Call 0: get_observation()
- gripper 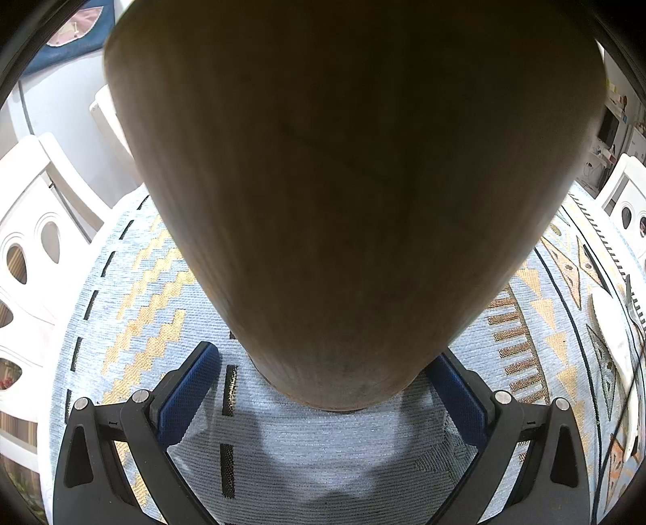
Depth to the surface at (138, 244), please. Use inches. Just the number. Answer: 7.8
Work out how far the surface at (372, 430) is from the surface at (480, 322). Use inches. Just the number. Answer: 4.4
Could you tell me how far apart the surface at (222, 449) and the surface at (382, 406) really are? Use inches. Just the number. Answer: 3.8
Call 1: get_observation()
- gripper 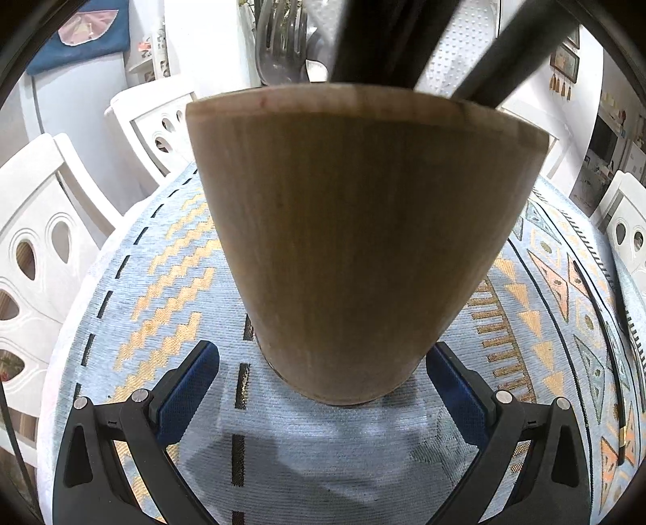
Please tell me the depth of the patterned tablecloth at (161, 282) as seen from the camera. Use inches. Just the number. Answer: 6.3
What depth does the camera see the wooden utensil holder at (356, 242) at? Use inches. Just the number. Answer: 1.8
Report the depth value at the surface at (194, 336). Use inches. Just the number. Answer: 5.3
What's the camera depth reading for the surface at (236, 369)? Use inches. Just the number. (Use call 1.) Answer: 4.9
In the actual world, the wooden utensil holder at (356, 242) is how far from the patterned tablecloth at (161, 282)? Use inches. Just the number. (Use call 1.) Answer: 6.8
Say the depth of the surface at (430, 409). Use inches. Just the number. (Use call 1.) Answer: 4.2
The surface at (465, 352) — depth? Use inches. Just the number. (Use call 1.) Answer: 5.1
